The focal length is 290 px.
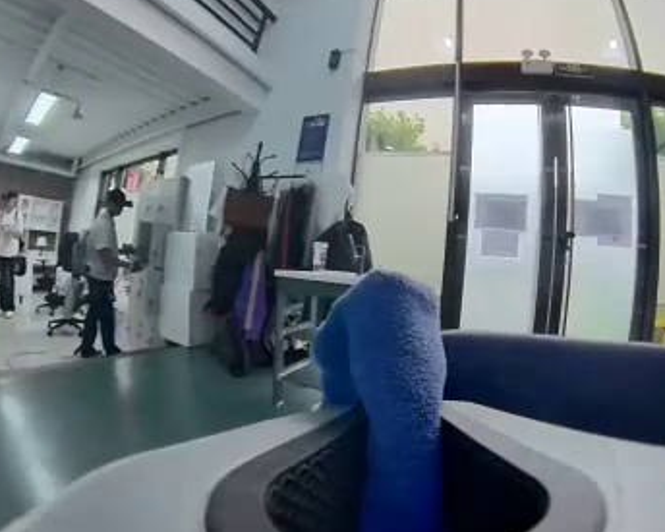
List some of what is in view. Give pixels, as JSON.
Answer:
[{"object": "cloth", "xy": [387, 389]}]

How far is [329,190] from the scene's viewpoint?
2.254 metres

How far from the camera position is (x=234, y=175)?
227.5 centimetres

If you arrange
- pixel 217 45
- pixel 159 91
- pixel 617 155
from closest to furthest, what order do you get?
pixel 617 155 < pixel 217 45 < pixel 159 91

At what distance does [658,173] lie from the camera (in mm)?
1318

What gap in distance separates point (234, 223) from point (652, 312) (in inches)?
124.66

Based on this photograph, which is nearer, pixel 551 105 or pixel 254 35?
pixel 551 105

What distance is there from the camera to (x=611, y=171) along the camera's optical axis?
154.2 cm

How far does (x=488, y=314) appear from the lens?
2.040m

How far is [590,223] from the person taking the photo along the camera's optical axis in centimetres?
164.1

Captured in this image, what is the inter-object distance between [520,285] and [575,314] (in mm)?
486

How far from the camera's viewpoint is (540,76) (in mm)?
1776

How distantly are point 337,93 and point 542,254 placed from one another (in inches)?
87.82

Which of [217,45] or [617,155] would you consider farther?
[217,45]

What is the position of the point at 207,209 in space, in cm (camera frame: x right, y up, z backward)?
(-113.2, 49.3, -263.8)

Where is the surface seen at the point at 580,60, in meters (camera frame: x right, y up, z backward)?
(2.046, 1.847, -1.626)

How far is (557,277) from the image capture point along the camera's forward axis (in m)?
1.762

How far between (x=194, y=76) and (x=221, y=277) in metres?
1.787
